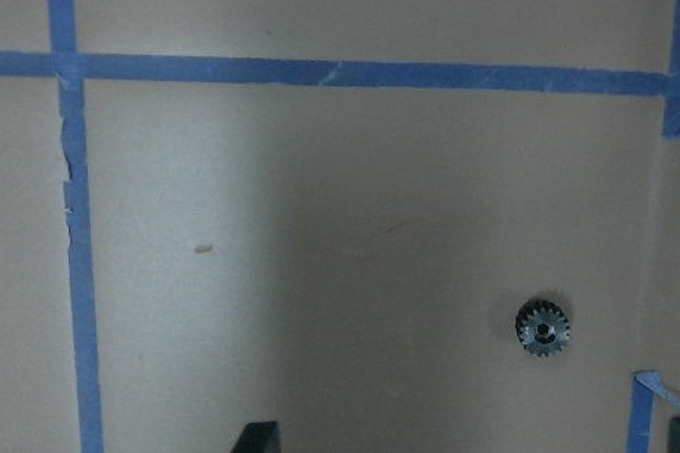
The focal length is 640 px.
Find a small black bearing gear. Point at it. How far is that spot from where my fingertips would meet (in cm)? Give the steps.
Where the fingertips would meet: at (469, 432), depth ≈ 16.0 cm
Small black bearing gear: at (540, 324), depth ≈ 26.4 cm
Forward = object depth − fingertip depth = 26.4 − 16.0 = 10.4 cm
Right of the fingertips ≈ 3.8 cm
Down from the fingertips ≈ -0.8 cm
Total distance = √(forward² + right² + down²) = √(10.4² + 3.8² + (-0.8)²) = 11.1 cm
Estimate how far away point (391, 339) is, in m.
0.27
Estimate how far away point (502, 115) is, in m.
0.26
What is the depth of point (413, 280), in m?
0.27
